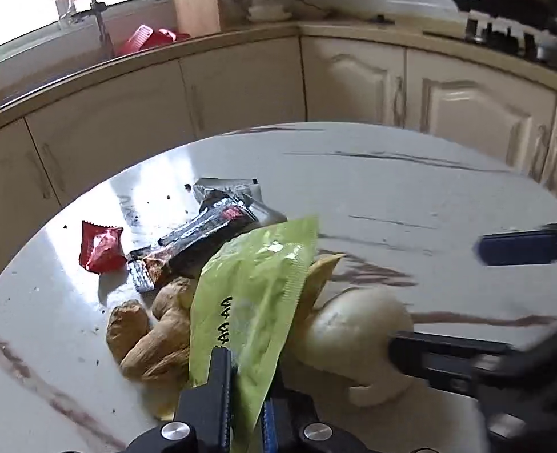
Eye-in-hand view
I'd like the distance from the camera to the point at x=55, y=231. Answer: 293mm
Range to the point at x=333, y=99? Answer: 1074mm
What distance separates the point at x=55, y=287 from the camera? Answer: 227mm
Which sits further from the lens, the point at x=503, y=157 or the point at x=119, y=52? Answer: the point at x=119, y=52
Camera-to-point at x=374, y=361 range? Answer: 137mm
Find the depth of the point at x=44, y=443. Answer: 128mm
